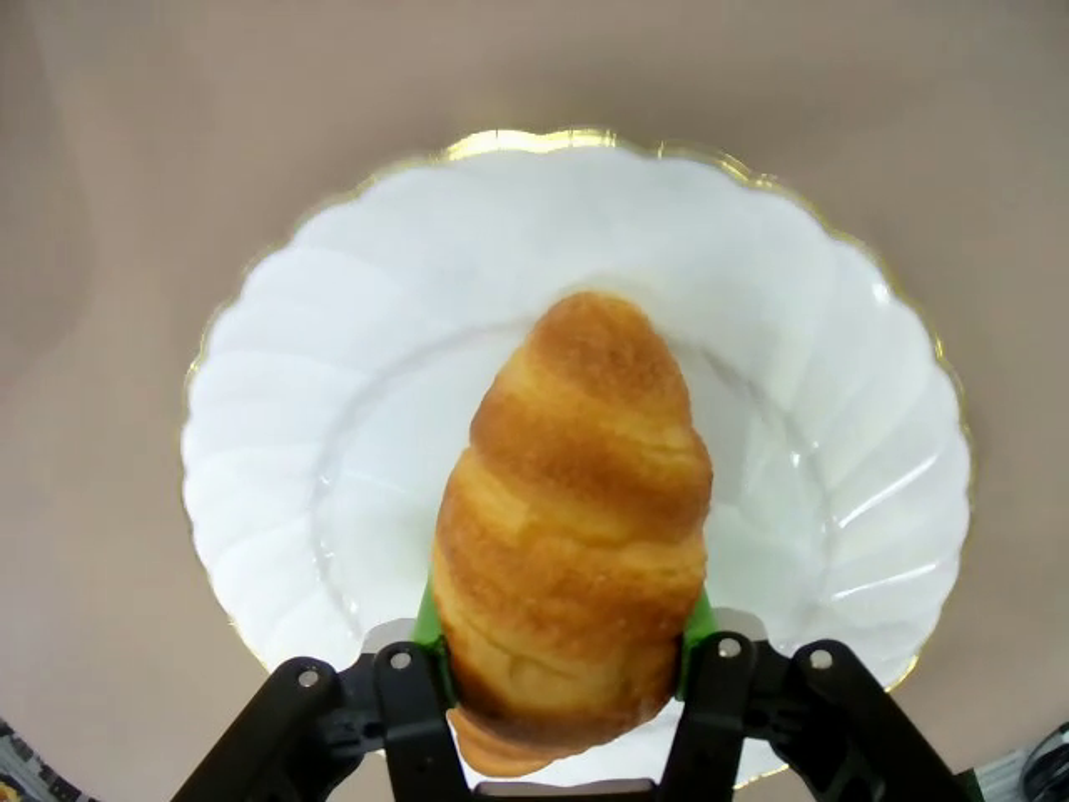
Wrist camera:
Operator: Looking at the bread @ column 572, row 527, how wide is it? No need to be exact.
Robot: About 6 centimeters.
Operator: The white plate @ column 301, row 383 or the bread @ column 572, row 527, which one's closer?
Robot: The bread.
